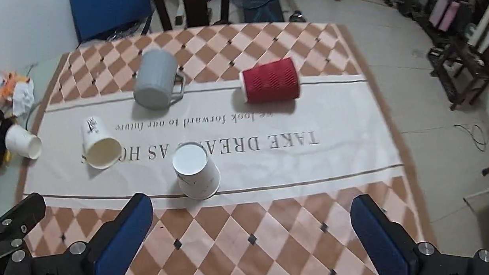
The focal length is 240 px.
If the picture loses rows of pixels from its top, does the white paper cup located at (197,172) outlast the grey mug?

Yes.

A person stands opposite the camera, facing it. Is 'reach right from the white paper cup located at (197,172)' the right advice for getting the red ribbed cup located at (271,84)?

No.

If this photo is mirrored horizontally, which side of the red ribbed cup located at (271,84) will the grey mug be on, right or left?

Right.

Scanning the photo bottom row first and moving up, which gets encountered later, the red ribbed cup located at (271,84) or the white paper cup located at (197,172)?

The red ribbed cup.

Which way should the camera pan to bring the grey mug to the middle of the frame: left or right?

Left.

